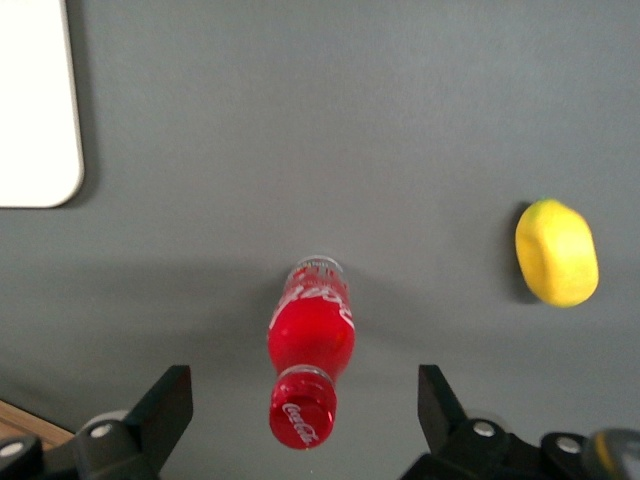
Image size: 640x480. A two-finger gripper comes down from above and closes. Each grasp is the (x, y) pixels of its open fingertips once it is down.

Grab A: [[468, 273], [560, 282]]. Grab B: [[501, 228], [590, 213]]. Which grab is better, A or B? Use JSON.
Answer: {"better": "B", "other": "finger_hits_object"}

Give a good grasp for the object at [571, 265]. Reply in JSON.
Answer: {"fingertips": [[521, 302], [578, 205]]}

